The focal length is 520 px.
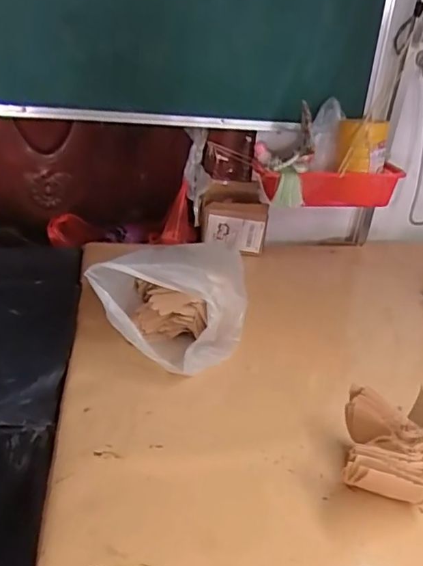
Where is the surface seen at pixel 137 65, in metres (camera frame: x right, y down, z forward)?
(-0.154, -0.453, 1.125)

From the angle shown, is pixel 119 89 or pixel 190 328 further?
pixel 119 89

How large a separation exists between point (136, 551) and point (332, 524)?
22.1cm

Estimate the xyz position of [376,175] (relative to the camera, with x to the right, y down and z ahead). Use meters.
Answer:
(0.341, -0.221, 1.072)

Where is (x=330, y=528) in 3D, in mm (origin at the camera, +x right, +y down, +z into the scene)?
(134, 276, 563)

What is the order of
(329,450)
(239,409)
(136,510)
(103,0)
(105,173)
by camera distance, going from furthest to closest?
1. (105,173)
2. (103,0)
3. (239,409)
4. (329,450)
5. (136,510)

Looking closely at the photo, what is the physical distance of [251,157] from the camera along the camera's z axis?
1.245m

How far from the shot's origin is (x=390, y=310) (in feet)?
3.785

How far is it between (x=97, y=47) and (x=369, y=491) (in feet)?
3.157

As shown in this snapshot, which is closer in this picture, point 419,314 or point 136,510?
point 136,510

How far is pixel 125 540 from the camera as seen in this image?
1.708 feet

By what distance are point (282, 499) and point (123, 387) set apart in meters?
0.286

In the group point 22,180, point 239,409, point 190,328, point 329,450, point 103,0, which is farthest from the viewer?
point 22,180

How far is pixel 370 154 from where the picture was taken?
3.499ft

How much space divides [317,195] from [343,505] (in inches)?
25.78

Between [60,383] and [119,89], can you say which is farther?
[119,89]

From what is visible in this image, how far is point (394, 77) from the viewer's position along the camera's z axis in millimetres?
963

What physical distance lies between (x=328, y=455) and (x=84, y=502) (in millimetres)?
310

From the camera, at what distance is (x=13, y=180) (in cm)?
139.8

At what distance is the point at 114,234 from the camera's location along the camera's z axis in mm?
1297

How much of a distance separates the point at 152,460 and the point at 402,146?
104.9 cm

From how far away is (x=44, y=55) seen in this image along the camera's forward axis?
3.478 feet

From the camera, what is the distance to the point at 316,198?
1.077m
